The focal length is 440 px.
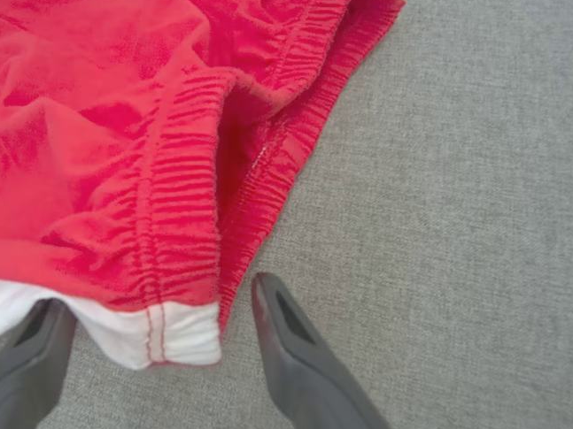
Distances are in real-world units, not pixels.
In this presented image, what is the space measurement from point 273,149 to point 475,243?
7.4 centimetres

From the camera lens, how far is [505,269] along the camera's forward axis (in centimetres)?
15.7

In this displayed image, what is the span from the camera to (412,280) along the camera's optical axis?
0.155 meters

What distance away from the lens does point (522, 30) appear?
205 millimetres

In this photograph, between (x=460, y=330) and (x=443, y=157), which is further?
(x=443, y=157)

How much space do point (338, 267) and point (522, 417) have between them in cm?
6.7

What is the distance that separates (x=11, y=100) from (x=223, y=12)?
9.8 cm

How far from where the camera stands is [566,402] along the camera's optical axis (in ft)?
0.469

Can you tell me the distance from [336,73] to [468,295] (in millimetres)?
95

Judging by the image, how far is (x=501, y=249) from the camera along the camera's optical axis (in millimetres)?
160

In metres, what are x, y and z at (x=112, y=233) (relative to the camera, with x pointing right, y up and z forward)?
(-0.042, -0.005, 0.100)

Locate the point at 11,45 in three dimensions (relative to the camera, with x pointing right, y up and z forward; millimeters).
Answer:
(-130, 83, 189)

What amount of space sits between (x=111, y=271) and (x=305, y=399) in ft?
0.176

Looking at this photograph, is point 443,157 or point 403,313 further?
point 443,157

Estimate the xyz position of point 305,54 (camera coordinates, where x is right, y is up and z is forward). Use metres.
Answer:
(0.006, 0.057, 0.165)

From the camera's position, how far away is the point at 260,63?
6.71 inches

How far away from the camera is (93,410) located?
0.137m

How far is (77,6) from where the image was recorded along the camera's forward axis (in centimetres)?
19.9

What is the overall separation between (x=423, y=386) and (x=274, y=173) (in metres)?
0.084

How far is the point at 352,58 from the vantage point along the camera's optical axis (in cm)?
18.7

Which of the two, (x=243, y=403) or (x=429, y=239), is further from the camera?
(x=429, y=239)
